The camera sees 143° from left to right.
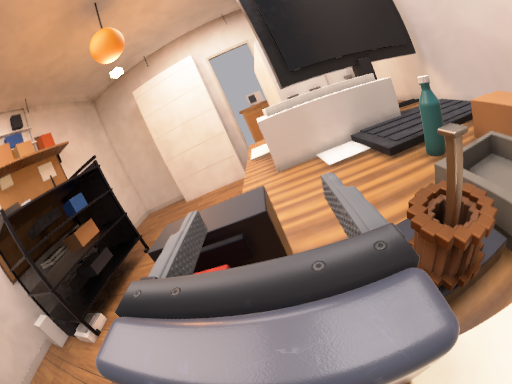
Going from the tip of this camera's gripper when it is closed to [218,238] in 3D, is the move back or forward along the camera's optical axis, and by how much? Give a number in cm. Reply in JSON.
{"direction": "forward", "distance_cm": 5.8}

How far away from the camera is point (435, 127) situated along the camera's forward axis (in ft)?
1.002

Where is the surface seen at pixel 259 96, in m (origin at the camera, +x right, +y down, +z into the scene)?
(0.071, -1.942, 3.880)

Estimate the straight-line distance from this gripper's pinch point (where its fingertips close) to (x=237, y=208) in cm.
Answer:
8.3

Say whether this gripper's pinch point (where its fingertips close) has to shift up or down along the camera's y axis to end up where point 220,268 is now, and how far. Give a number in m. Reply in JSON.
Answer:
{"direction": "down", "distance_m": 0.069}

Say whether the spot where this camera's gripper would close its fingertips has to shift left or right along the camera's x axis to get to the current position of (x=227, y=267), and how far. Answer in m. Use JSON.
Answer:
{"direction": "left", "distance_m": 0.032}

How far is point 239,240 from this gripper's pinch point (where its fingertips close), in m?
0.065

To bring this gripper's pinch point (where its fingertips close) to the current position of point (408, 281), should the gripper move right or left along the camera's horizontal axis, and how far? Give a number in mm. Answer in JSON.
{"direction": "right", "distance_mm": 35}

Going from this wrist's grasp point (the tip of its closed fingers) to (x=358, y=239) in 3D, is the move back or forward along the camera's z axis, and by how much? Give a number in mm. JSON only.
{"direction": "back", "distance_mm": 95}

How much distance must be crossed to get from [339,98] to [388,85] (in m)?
0.213

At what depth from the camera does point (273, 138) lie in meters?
0.638

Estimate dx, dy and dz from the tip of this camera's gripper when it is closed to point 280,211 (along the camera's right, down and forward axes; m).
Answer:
(0.049, 0.033, 0.285)

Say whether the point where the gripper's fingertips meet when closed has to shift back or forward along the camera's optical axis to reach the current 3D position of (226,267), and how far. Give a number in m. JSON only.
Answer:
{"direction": "forward", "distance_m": 0.042}

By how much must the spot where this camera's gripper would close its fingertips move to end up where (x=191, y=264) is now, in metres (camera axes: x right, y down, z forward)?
(-0.045, 0.037, -0.033)

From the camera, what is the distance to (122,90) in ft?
10.660

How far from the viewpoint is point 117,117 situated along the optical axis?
3457 millimetres

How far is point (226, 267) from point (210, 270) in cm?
1.9

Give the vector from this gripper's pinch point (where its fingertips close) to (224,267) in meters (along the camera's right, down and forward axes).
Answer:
(-0.036, 0.067, 0.043)

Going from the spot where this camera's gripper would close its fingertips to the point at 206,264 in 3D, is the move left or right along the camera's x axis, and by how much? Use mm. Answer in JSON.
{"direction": "left", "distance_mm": 59}
